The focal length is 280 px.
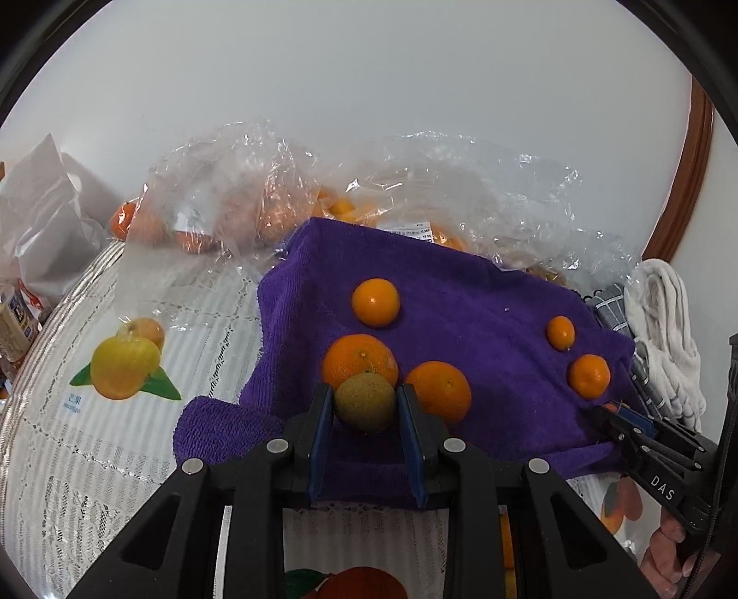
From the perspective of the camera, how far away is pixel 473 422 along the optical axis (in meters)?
0.162

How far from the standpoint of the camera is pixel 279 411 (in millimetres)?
109

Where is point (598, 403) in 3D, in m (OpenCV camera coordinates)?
(0.223, 0.080, 0.194)

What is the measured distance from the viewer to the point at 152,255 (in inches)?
8.01

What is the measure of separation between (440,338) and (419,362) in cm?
3.5

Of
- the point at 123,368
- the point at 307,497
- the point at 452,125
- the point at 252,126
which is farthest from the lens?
the point at 452,125

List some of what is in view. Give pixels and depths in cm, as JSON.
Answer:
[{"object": "brownish-green round fruit", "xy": [365, 401], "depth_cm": 10.8}]

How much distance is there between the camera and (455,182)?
288 millimetres

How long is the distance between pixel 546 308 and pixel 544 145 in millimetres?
237

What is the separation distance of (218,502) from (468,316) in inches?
9.12

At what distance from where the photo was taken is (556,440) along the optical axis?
162 mm

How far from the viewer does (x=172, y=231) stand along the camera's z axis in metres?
0.198

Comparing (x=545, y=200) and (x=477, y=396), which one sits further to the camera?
(x=545, y=200)

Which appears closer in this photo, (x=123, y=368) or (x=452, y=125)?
(x=123, y=368)

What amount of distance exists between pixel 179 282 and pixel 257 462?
18.2cm

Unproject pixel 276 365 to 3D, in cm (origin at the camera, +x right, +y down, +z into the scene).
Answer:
(-4.0, 2.1, 12.3)

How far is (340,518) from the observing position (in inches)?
4.34

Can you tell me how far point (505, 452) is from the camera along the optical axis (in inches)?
5.88
